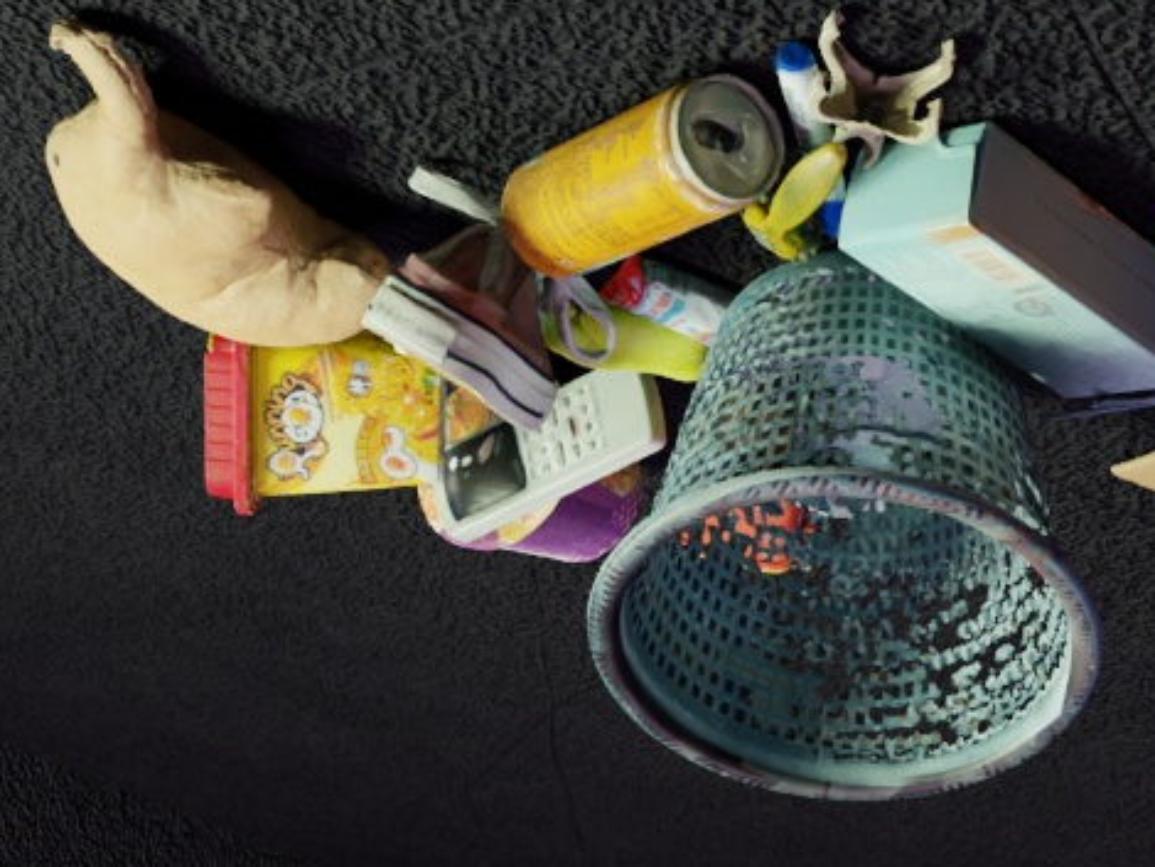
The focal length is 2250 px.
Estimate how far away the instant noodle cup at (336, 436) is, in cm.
124.6
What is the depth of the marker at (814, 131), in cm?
96.2
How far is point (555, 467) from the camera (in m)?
1.26
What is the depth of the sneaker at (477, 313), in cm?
110.4
